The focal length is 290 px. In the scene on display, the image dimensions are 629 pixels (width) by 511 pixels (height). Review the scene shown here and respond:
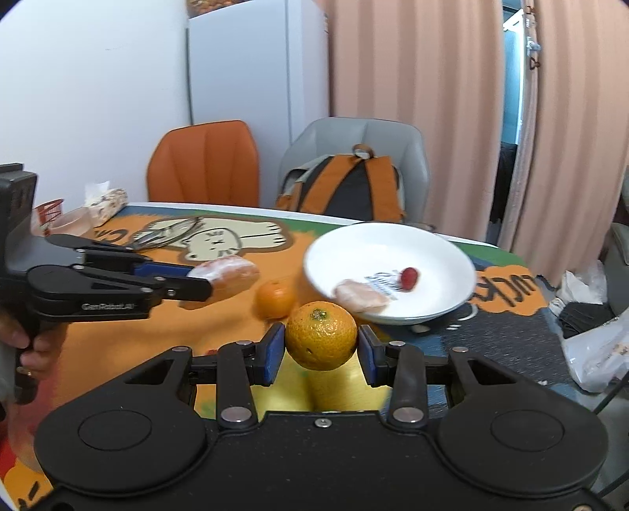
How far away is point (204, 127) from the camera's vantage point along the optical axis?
42.24 inches

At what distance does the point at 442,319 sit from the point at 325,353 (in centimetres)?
22.7

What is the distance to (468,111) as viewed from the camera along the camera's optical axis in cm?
118.8

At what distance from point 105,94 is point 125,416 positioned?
1.134m

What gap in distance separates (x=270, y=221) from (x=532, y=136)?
1.393 meters

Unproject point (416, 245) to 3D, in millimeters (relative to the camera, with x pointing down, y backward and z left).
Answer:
(-20, -398, -131)

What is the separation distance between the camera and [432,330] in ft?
0.962

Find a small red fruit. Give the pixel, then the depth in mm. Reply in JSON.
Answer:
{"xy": [409, 277], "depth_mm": 334}

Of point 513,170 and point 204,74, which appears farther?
point 513,170

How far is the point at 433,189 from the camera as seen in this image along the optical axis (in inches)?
57.21

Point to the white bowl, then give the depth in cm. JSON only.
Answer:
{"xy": [452, 259], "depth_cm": 35.6}

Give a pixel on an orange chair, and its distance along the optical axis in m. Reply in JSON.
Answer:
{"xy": [205, 160], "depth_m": 1.081}

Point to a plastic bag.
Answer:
[597,350]

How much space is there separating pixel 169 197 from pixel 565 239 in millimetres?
2083

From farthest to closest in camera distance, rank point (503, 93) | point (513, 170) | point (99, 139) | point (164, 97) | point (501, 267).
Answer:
1. point (513, 170)
2. point (503, 93)
3. point (164, 97)
4. point (99, 139)
5. point (501, 267)

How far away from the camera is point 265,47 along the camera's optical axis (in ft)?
2.976

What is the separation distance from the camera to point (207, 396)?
0.216 m

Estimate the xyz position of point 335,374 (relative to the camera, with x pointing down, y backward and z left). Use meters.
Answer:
(0.078, -0.189, -0.008)

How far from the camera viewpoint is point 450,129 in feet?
4.184

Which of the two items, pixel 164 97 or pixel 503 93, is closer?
pixel 164 97

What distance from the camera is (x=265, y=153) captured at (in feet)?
3.690
